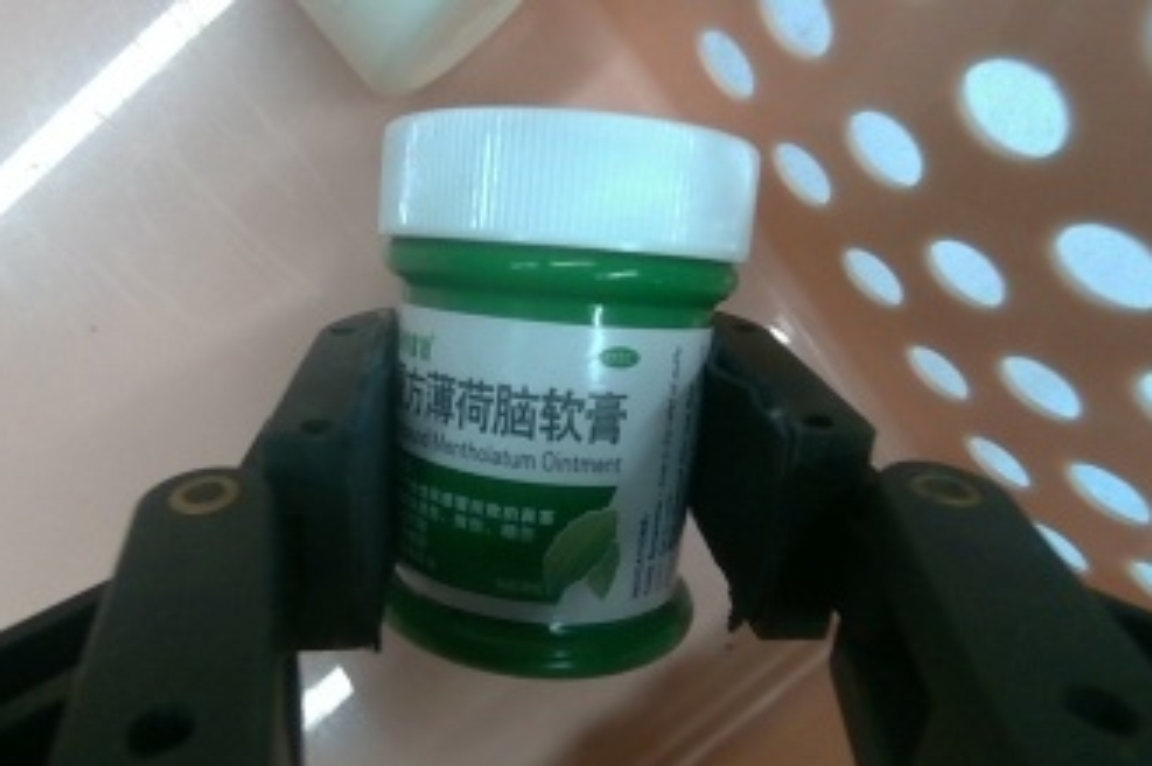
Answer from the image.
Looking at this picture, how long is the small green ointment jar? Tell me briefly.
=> around 60 millimeters
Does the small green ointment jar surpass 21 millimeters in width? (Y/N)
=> Y
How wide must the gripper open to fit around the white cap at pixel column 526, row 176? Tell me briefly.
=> 13 millimeters wide.
